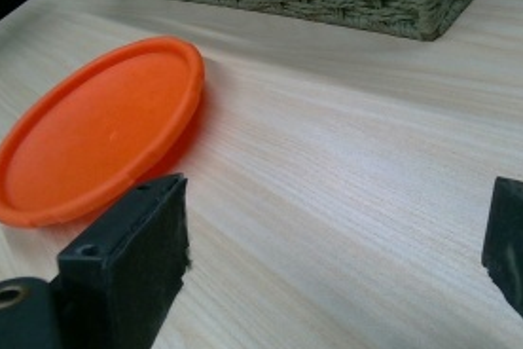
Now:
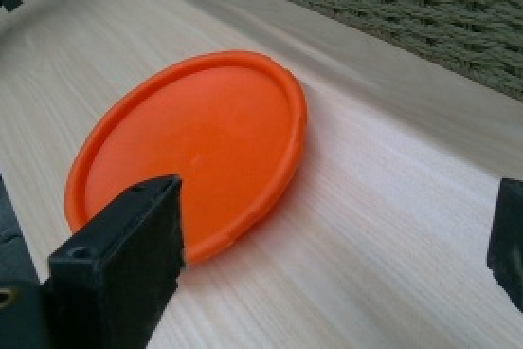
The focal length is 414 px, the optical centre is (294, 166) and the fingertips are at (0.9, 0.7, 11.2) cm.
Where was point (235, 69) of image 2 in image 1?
[148, 55]
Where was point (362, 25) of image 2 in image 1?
[259, 5]
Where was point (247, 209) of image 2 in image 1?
[143, 151]
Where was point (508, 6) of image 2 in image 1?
out of view
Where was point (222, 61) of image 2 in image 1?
[135, 51]
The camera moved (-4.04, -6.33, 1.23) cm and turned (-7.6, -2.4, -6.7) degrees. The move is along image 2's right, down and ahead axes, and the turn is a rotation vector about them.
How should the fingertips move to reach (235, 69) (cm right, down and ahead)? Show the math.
Same point in image 1: (148, 55)
Lens distortion: small
With the camera's turn undone = (148, 55) rotated by (7.6, 2.4, 6.7) degrees = (178, -21)
Disparity in y = -21 - 69 = -90 px
Pixels from centre = -21 - 166 = -187 px
Depth = (focal length × move down - pixels from centre × move ahead) / disparity = (414 × (-6.33) - (-187) × 1.23) / (-90) = (-2620.62 - (-230.01)) / (-90) = -2390.61 / (-90) = 26.6 cm
Right of the camera = (x - centre x) × depth / focal length = (235 - 294) × 26.6 / 414 = -3.8 cm
Down from the camera = (y - centre y) × depth / focal length = (69 - 166) × 26.6 / 414 = -6.2 cm
From the fingertips = (right, down, depth) - fingertips = (-3.8, -6.2, 26.6) - (0.9, 0.7, 11.2) = (-4.7, -6.9, 15.4) cm
Would the fingertips close on that exact spot? no
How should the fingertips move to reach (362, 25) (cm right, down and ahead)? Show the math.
Same point in image 1: (259, 5)
Lens distortion: small
With the camera's turn undone = (259, 5) rotated by (7.6, 2.4, 6.7) degrees = (298, -64)
Disparity in y = -64 - 25 = -89 px
Pixels from centre = -64 - 166 = -230 px
Depth = (focal length × move down - pixels from centre × move ahead) / disparity = (414 × (-6.33) - (-230) × 1.23) / (-89) = (-2620.62 - (-282.9)) / (-89) = -2337.72 / (-89) = 26.3 cm
Right of the camera = (x - centre x) × depth / focal length = (362 - 294) × 26.3 / 414 = 4.3 cm
Down from the camera = (y - centre y) × depth / focal length = (25 - 166) × 26.3 / 414 = -9.0 cm
From the fingertips = (right, down, depth) - fingertips = (4.3, -9.0, 26.3) - (0.9, 0.7, 11.2) = (3.4, -9.7, 15.1) cm
Would the fingertips close on that exact spot? no
